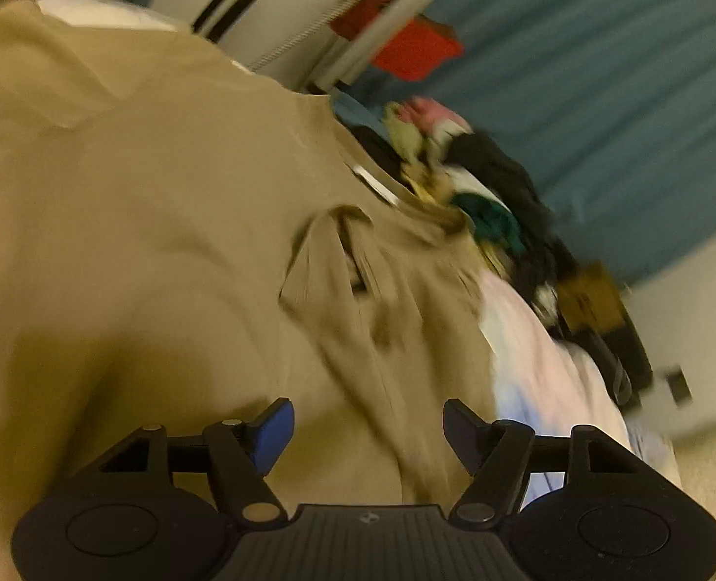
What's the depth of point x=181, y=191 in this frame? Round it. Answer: About 20 cm
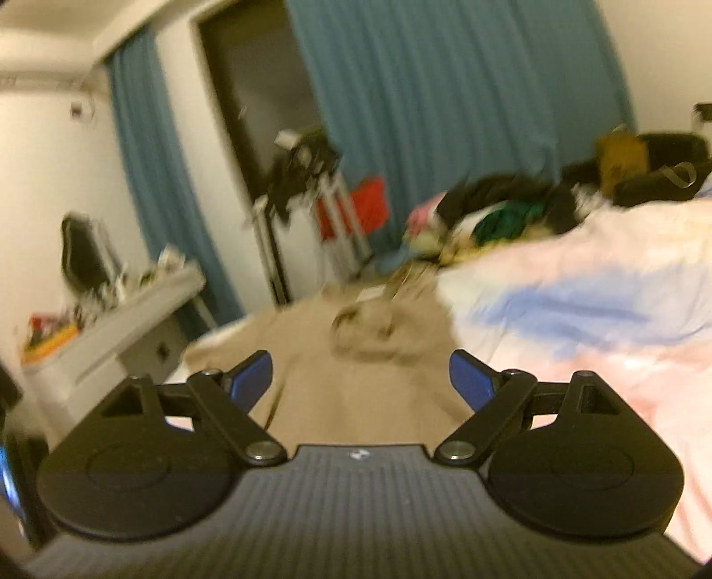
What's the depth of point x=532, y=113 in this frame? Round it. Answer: About 138 cm
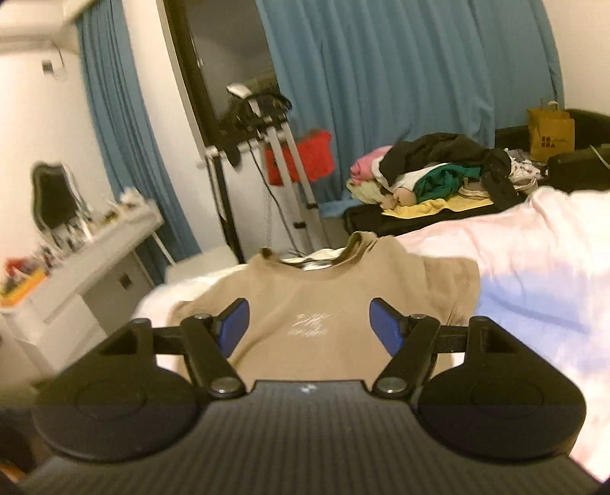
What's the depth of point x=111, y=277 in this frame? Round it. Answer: About 158 cm
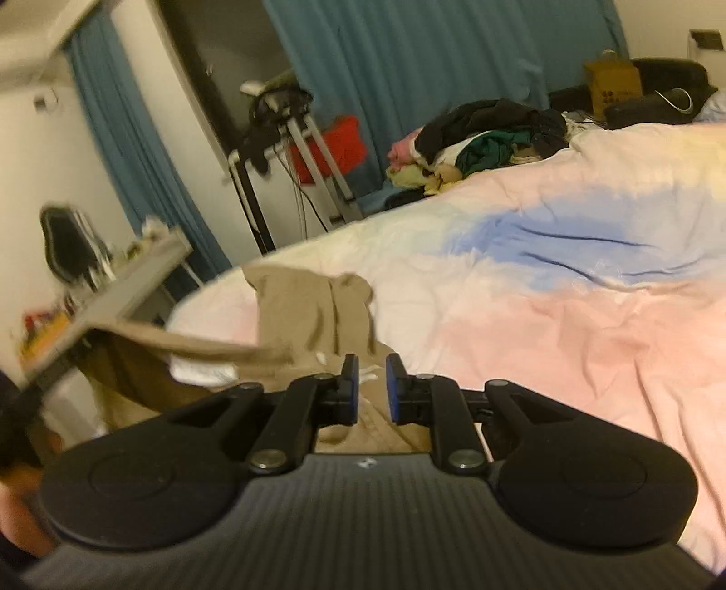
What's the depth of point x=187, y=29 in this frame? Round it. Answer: About 139 cm
